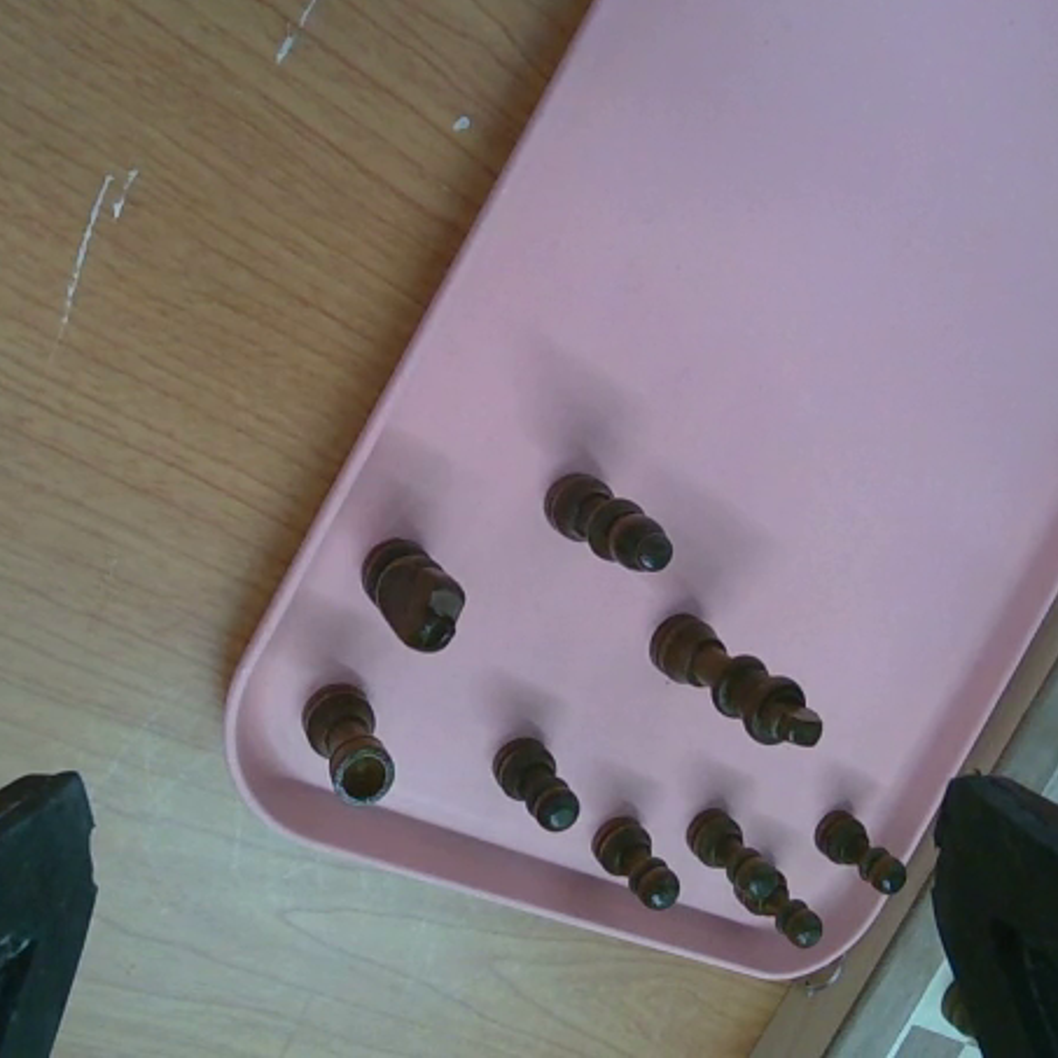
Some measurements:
the dark pawn at (580,507) breadth (centimeters) = 1.4
the pink tray at (860,234) depth (from camera) (centimeters) = 24.5
